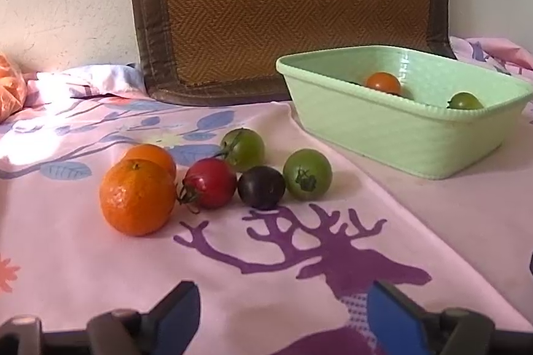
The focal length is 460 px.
Operator: In pixel coordinates, is x of the dark purple tomato seen at column 261, row 187 minus x of the orange seen at column 137, row 196 negative or positive?
a. positive
b. negative
Robot: a.
Operator: To tow the dark purple tomato seen at column 261, row 187 farther from the orange seen at column 137, row 196, which way should the robot drag it, right or left?
a. left
b. right
Robot: b.
